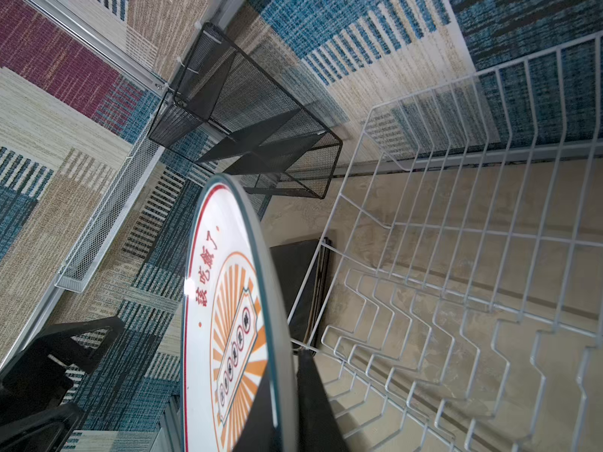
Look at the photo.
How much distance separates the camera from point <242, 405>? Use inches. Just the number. 5.3
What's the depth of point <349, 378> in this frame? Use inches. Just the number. 15.7
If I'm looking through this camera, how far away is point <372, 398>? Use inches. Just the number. 14.4
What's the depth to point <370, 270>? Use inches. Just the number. 17.8
